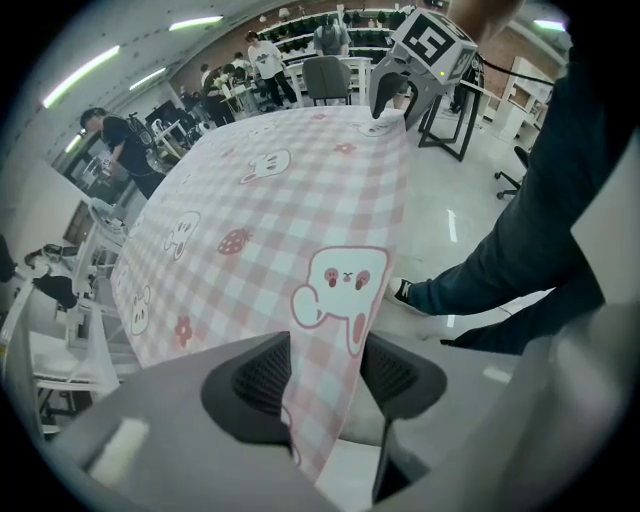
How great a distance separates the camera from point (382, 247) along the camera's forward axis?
128 millimetres

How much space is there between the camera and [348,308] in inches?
4.43

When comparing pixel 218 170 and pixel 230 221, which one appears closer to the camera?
pixel 230 221

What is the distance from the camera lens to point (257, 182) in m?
0.197

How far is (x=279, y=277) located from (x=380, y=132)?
0.942ft

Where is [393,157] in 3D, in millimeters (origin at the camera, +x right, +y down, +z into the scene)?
(101, -140, 177)

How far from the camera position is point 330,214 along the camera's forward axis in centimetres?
15.2

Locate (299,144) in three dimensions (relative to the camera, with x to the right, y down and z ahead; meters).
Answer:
(-0.038, -0.196, 0.225)

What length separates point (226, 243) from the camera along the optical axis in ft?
0.527

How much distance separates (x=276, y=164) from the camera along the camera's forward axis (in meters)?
0.208

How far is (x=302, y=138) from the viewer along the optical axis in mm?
233

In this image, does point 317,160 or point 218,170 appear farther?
point 218,170

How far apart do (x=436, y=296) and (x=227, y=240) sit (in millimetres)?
651

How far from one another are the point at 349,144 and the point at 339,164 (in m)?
0.059

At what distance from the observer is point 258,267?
5.54 inches

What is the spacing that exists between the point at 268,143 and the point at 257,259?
253 mm

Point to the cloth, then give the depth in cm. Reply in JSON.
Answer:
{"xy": [271, 201], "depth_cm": 17.5}

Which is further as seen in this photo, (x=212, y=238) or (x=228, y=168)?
(x=228, y=168)
